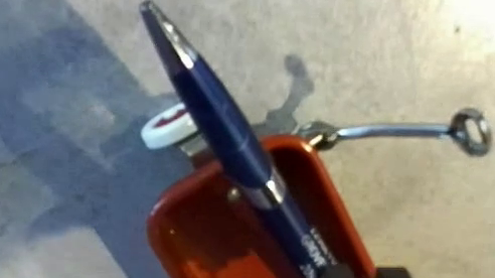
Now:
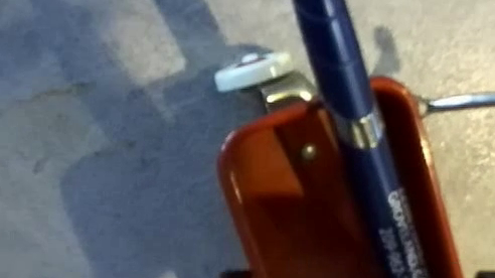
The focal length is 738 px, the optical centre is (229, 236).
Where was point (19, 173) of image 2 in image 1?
out of view
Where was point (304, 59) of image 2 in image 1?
hidden
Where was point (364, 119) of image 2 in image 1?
[267, 184]
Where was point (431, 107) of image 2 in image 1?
[338, 136]
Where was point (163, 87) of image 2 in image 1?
[99, 143]
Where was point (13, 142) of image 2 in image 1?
out of view
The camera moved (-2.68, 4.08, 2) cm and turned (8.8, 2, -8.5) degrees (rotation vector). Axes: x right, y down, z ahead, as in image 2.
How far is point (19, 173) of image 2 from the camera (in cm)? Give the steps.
Same point in image 1: out of view, so can't triangulate
Depth by eye ~ 20.4 cm
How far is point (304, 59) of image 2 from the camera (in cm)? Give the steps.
Same point in image 1: hidden, so can't triangulate
Depth by eye ~ 20.3 cm
